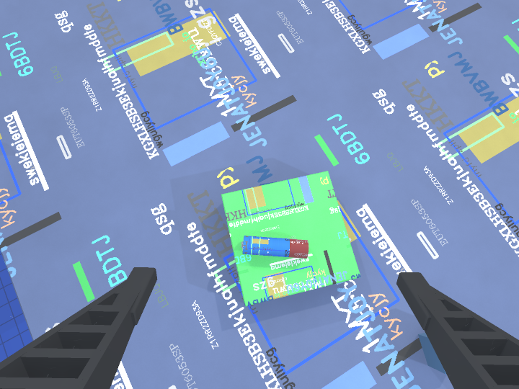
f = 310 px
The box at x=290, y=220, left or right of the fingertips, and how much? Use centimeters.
1.7 cm to the right
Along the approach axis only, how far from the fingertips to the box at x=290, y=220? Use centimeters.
11.2 cm
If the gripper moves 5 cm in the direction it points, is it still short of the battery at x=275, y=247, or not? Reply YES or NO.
YES
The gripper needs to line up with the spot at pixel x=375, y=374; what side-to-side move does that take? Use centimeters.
8.5 cm to the right
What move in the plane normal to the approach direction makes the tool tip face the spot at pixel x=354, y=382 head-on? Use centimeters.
6.7 cm to the right, 14.9 cm down
